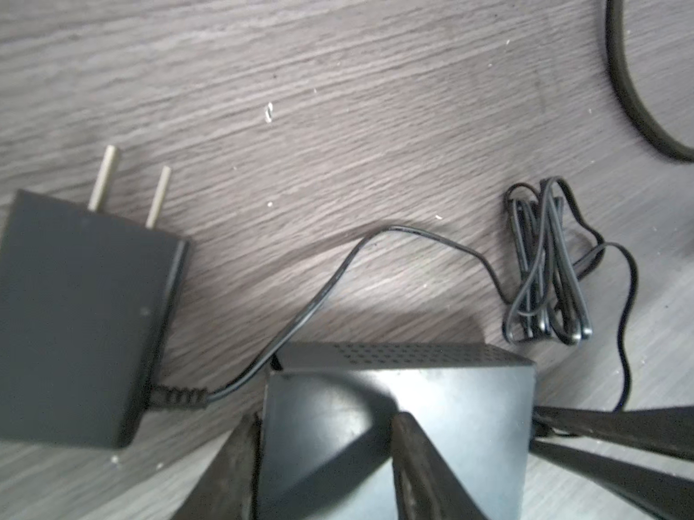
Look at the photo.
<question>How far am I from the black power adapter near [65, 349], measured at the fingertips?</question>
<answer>Right now, the black power adapter is 0.07m from the gripper tips.</answer>
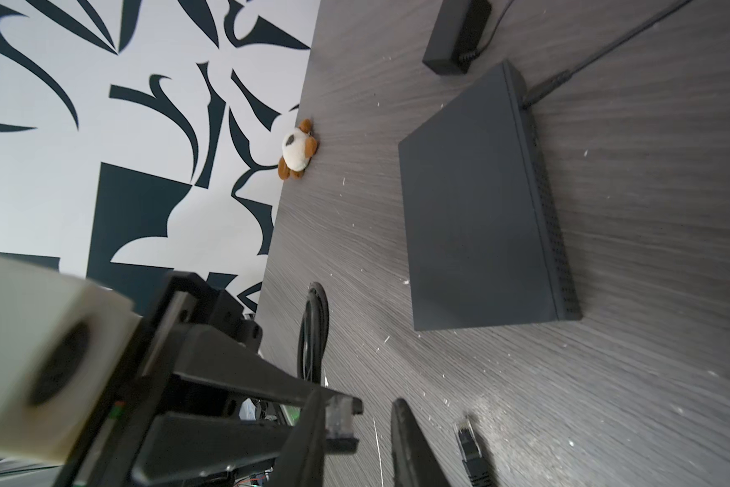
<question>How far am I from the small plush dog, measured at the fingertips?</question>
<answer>Right now, the small plush dog is 0.44m from the gripper tips.</answer>
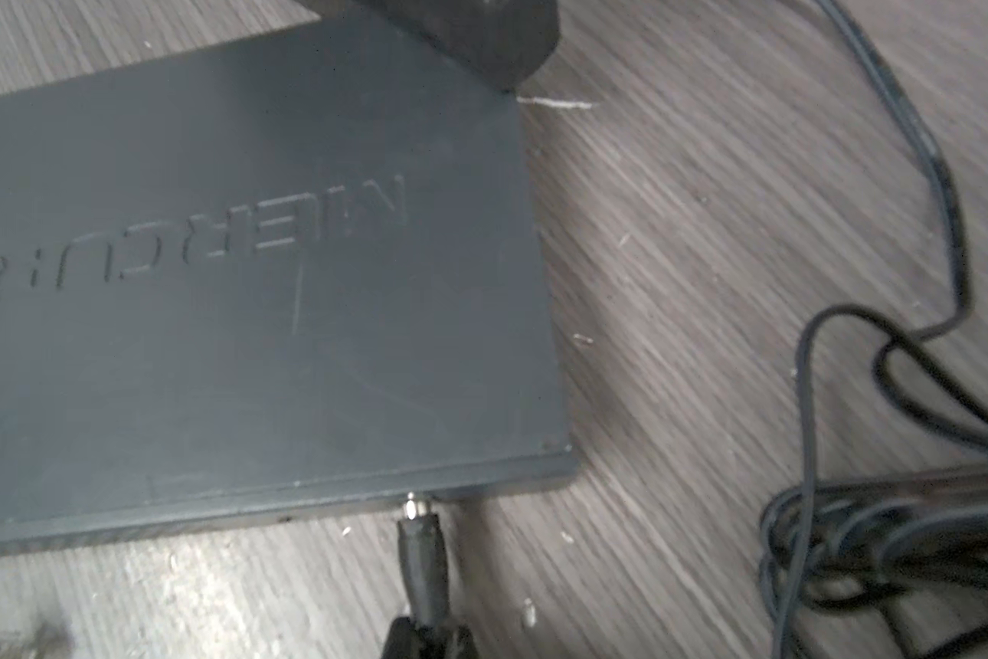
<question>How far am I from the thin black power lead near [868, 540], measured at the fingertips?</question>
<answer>Right now, the thin black power lead near [868, 540] is 0.08m from the gripper tips.</answer>
